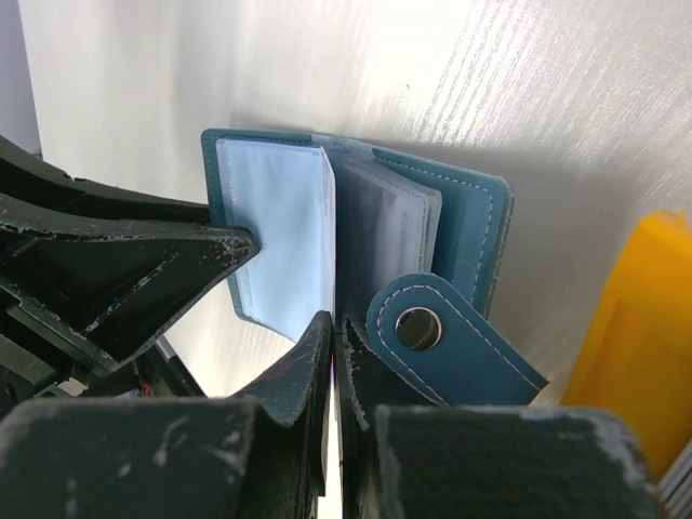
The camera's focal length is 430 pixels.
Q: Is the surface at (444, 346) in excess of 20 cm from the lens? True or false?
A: false
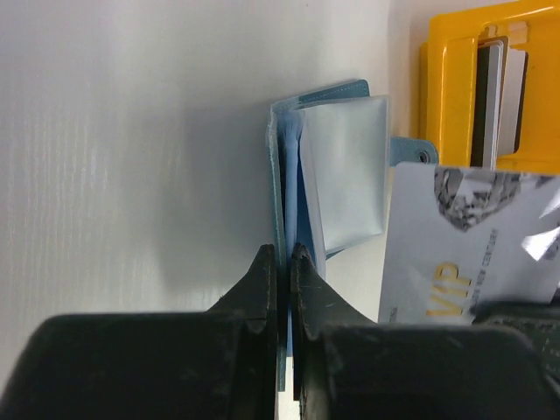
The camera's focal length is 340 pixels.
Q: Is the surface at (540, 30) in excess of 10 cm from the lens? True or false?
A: true
